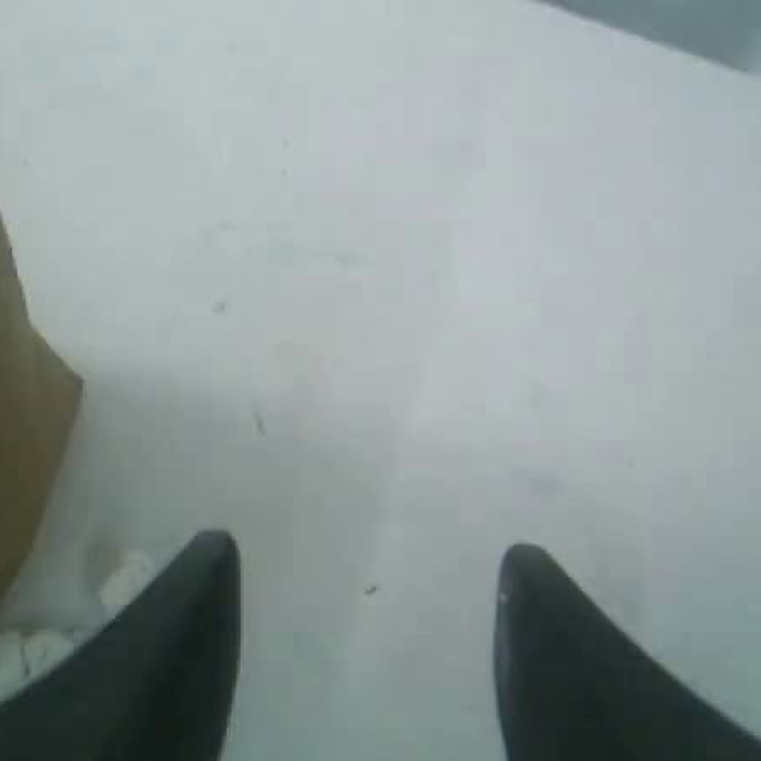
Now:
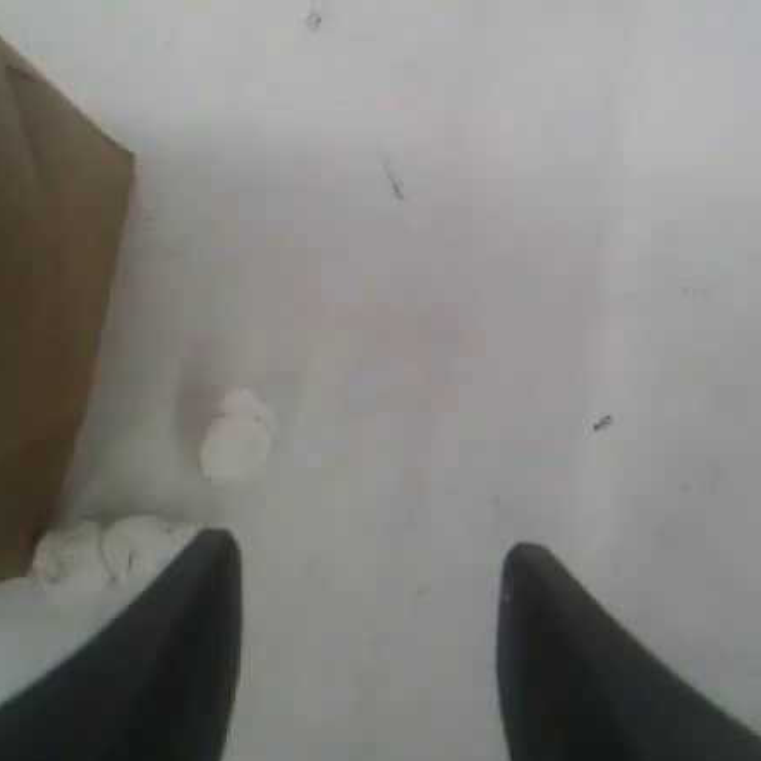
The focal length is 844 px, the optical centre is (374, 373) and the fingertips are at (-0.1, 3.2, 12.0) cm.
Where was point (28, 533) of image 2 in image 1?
out of view
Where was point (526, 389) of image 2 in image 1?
[325, 562]
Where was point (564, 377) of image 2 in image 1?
[351, 556]
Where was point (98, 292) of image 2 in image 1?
[50, 474]
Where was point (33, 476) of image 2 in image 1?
out of view
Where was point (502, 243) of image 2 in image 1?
[323, 467]
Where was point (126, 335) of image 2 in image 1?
[61, 504]
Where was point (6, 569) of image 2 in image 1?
out of view
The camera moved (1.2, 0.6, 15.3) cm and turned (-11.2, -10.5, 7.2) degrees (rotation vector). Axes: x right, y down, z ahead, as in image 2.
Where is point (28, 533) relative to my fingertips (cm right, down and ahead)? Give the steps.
Match in image 1: out of view, so can't triangulate
Estimated depth ≈ 24.7 cm
Right of the camera ≈ -10.0 cm
Down from the camera ≈ 4.6 cm
From the fingertips = (right, down, depth) - fingertips = (-10.0, 4.6, 24.7) - (-0.1, 3.2, 12.0) = (-9.9, 1.4, 12.7) cm
If I closed now, would that point be between the fingertips? no
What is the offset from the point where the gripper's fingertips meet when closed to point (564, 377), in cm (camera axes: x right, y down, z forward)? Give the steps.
Match in image 1: (351, 556)
Lens distortion: small
Corrected for the turn = (351, 556) rotated by (11.2, 10.5, -7.2) degrees = (518, 381)
Shift in x = 518 - 564 = -46 px
Pixels from centre = 518 - 374 = 144 px
Depth = (focal length · move right - pixels from centre · move ahead) / shift = (844 · 1.2 - 144 · 15.3) / (-46) = (1012.8 - 2203.2) / (-46) = -1190.4 / (-46) = 25.9 cm
Right of the camera = (x - centre x) · depth / focal length = (564 - 374) · 25.9 / 844 = 5.8 cm
Down from the camera = (y - centre y) · depth / focal length = (377 - 373) · 25.9 / 844 = 0.1 cm
From the fingertips = (right, down, depth) - fingertips = (5.8, 0.1, 25.9) - (-0.1, 3.2, 12.0) = (5.9, -3.1, 13.9) cm
If I closed now, would that point be between the fingertips? no
